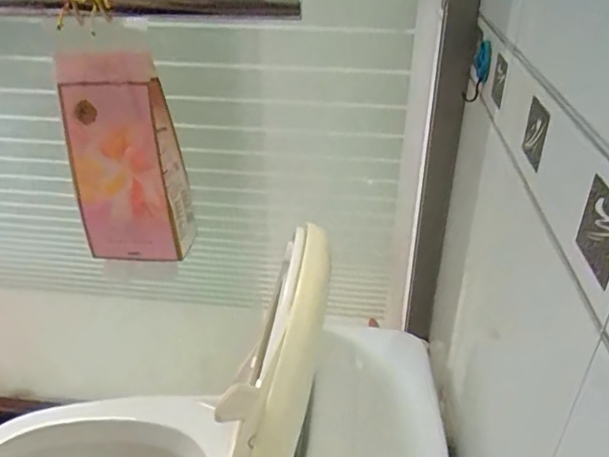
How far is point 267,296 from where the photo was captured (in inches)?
38.62

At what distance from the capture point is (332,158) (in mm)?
830

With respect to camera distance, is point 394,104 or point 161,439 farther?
point 161,439

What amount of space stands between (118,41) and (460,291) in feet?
3.184

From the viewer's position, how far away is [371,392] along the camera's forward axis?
0.711 meters

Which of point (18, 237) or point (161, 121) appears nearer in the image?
point (161, 121)

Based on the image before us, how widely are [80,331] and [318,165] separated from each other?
2.308 feet

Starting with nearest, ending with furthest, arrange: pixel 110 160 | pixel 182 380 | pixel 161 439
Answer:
pixel 110 160, pixel 161 439, pixel 182 380

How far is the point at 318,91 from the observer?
809mm

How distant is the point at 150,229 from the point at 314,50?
1.233 feet

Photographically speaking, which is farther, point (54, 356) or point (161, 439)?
point (54, 356)

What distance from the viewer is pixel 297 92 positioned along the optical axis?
81.7cm

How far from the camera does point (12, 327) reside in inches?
46.59

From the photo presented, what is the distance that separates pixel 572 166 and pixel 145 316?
94.0cm

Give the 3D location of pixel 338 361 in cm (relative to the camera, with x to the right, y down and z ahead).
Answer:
(4.9, 19.1, 76.1)

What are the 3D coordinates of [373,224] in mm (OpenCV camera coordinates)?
(116, -6, 890)

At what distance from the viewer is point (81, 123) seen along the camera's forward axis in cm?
79.4

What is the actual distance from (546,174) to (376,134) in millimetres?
350

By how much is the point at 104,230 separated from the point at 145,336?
370 mm

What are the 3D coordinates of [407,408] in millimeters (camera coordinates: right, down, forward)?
(133, 232, 685)

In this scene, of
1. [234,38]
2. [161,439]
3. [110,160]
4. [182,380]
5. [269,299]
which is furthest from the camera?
[182,380]

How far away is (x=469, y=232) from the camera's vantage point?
1.161m

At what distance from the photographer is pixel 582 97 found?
333 mm
